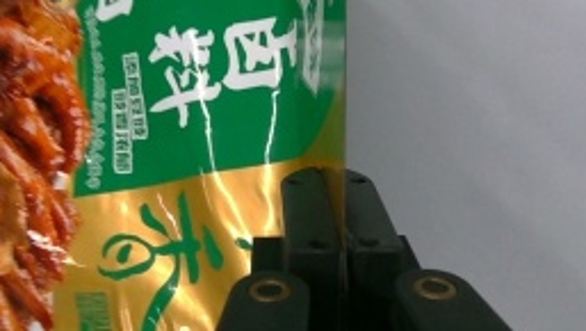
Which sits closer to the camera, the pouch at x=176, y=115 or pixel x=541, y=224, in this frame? Pixel x=541, y=224
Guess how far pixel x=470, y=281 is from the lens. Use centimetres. 13.2 centimetres
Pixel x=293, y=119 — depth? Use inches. 5.6 inches
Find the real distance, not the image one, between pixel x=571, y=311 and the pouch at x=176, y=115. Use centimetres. 12.2 centimetres
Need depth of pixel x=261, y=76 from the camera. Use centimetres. 15.0 centimetres
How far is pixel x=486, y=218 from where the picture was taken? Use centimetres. 13.5 centimetres
